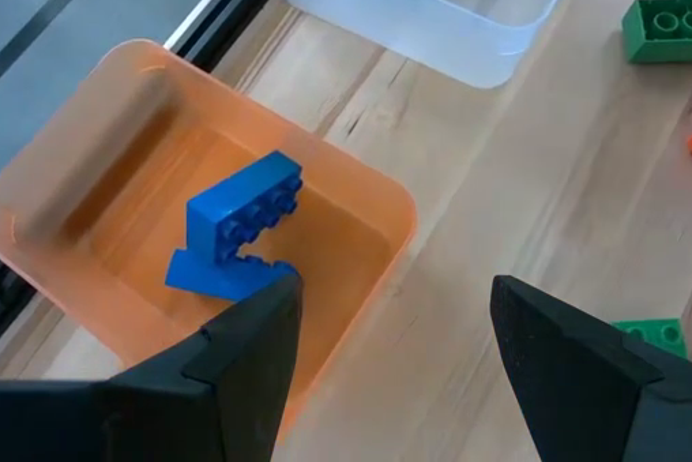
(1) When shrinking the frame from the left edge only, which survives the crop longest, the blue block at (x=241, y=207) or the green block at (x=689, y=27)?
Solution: the green block
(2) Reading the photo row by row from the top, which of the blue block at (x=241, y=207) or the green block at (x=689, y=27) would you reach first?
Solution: the green block
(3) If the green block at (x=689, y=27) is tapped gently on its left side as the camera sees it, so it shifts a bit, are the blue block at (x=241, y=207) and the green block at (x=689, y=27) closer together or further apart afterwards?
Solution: further apart
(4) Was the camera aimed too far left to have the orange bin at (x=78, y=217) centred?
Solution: no
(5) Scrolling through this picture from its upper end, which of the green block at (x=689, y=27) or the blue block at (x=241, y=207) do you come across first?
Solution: the green block
